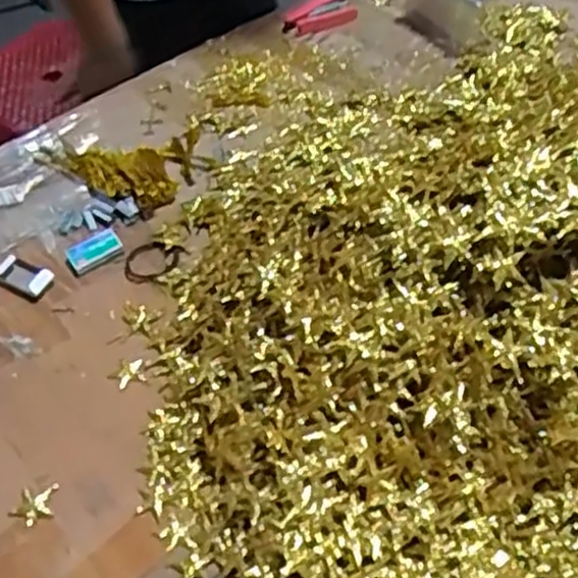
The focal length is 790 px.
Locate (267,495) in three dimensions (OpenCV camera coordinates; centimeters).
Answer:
(-1.6, 15.6, 60.2)

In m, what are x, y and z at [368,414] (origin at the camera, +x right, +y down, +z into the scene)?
(0.060, 0.094, 0.597)

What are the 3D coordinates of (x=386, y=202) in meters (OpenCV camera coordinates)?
(0.077, -0.069, 0.620)

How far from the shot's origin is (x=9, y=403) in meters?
0.727

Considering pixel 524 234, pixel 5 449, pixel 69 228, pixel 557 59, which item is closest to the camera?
pixel 524 234

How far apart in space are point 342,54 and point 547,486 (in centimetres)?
61.8

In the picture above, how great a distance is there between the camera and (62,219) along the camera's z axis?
857mm

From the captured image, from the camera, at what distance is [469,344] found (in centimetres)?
59.6

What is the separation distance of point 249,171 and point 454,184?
30.9cm

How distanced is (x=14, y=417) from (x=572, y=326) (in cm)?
48.1

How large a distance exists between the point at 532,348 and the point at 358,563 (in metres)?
0.206

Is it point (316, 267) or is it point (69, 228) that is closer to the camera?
point (316, 267)

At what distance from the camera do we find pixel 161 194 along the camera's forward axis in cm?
84.7

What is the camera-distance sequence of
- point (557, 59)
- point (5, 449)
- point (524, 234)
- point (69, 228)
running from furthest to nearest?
1. point (557, 59)
2. point (69, 228)
3. point (5, 449)
4. point (524, 234)

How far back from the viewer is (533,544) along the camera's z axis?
1.939 ft

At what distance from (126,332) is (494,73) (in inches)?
20.56

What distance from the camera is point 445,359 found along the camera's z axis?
1.959 ft

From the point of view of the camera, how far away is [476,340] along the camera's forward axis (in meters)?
0.595

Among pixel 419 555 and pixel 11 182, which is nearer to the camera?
pixel 419 555

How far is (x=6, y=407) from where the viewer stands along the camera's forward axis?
2.375 ft

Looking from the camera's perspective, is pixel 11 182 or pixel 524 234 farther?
pixel 11 182

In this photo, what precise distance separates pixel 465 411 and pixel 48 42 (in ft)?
3.708

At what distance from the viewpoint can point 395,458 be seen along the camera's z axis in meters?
0.605
